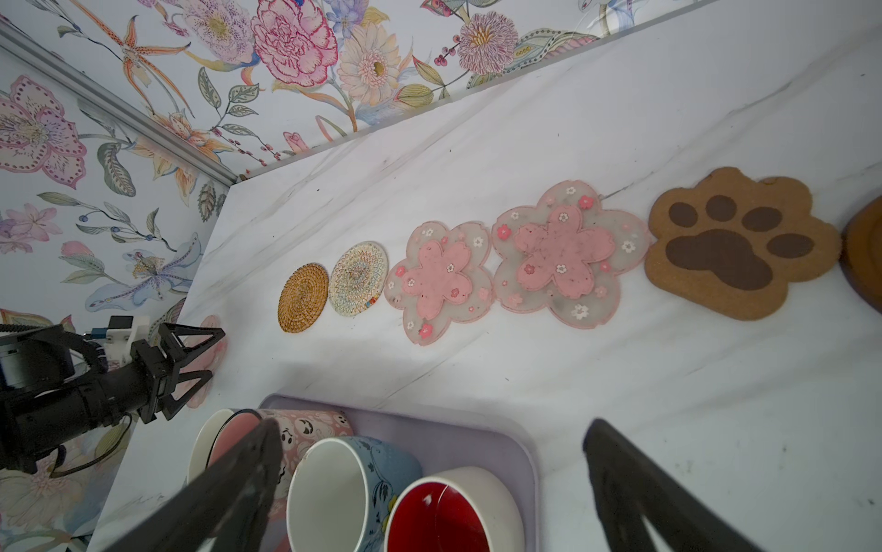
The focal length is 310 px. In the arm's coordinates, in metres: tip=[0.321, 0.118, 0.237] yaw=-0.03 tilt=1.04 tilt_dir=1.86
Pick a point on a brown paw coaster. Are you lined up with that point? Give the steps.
Brown paw coaster: at (742, 238)
Going straight down, the gripper lands at: (546, 435)
Gap right in the image ≈ 0.180 m
Gap up in the image ≈ 0.131 m
Image right, in the arm's axes = (cos(yaw), sin(yaw)) = (cos(-0.03), sin(-0.03)) = (1.000, -0.030)
Image up, in the arm's axes = (-sin(yaw), cos(yaw)) = (0.030, 1.000)
Move = gap right * image right + gap up * image up = 0.180 * (1.000, -0.030) + 0.131 * (0.030, 1.000) = (0.184, 0.126) m
Target = tip + move = (0.321, 0.118) + (0.184, 0.126) = (0.505, 0.244) m
Distance to move = sqrt(0.184^2 + 0.126^2) = 0.223 m
Lined up (within 0.02 m)? 0.223 >= 0.02, so no
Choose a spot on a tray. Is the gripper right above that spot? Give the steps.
Tray: at (445, 445)
Going straight down, the gripper lands at: (546, 435)
Gap right in the image ≈ -0.095 m
Gap up in the image ≈ -0.007 m
Image right, in the arm's axes = (cos(yaw), sin(yaw)) = (cos(-0.03), sin(-0.03)) = (1.000, -0.030)
Image up, in the arm's axes = (-sin(yaw), cos(yaw)) = (0.030, 1.000)
Move = gap right * image right + gap up * image up = -0.095 * (1.000, -0.030) + (-0.007) * (0.030, 1.000) = (-0.095, -0.004) m
Target = tip + move = (0.321, 0.118) + (-0.095, -0.004) = (0.226, 0.114) m
Distance to move = sqrt((-0.095)^2 + (-0.004)^2) = 0.095 m
Lined up (within 0.02 m)? 0.095 >= 0.02, so no
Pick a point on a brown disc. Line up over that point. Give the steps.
Brown disc: at (304, 294)
Going straight down, the gripper lands at: (546, 435)
Gap right in the image ≈ -0.338 m
Gap up in the image ≈ 0.191 m
Image right, in the arm's axes = (cos(yaw), sin(yaw)) = (cos(-0.03), sin(-0.03)) = (1.000, -0.030)
Image up, in the arm's axes = (-sin(yaw), cos(yaw)) = (0.030, 1.000)
Move = gap right * image right + gap up * image up = -0.338 * (1.000, -0.030) + 0.191 * (0.030, 1.000) = (-0.332, 0.201) m
Target = tip + move = (0.321, 0.118) + (-0.332, 0.201) = (-0.011, 0.319) m
Distance to move = sqrt((-0.332)^2 + 0.201^2) = 0.388 m
Lined up before moving (within 0.02 m)? 0.388 >= 0.02, so no
